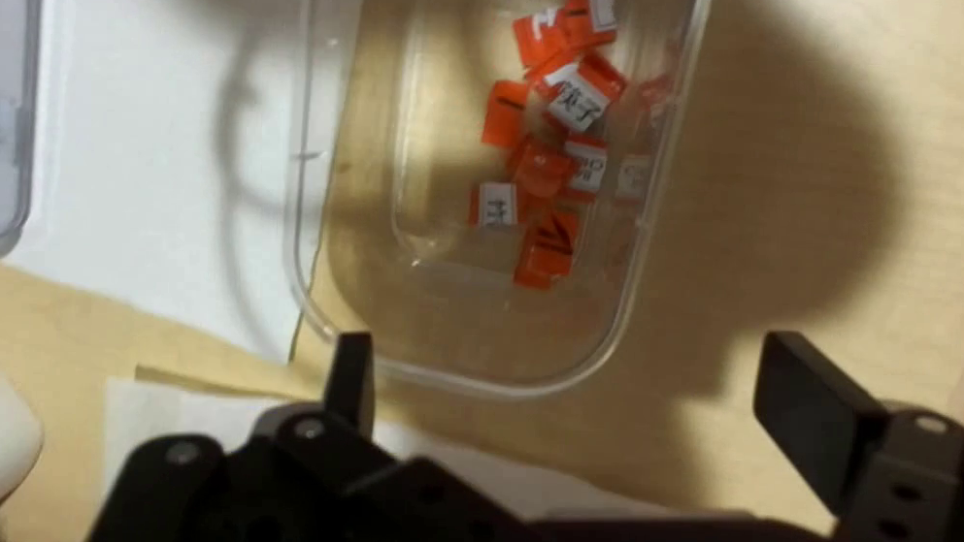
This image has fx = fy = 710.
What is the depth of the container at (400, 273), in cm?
32.5
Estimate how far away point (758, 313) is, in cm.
31.8
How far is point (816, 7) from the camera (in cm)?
27.8
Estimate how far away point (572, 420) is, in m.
0.351
